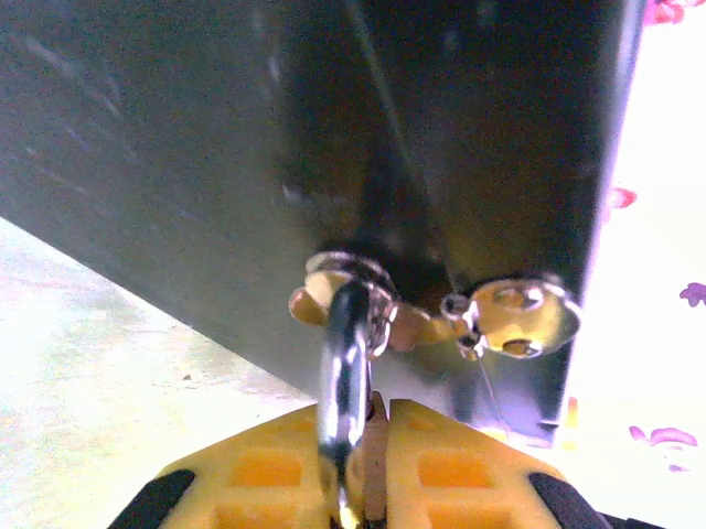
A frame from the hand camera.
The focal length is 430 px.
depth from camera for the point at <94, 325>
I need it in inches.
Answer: 3.3 inches
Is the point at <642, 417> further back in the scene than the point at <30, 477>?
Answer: yep
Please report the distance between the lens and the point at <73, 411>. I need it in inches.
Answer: 3.2 inches
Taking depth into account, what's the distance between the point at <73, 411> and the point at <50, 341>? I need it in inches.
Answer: 0.6 inches
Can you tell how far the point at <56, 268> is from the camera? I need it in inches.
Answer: 3.0 inches
